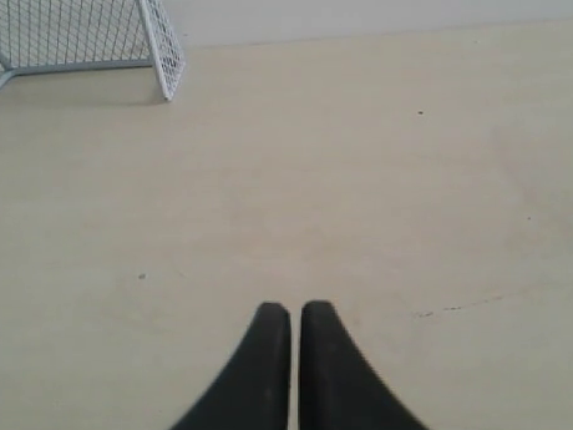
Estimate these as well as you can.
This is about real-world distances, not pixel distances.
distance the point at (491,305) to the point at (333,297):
3.5 inches
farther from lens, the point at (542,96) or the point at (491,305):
the point at (542,96)
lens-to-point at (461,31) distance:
25.4 inches
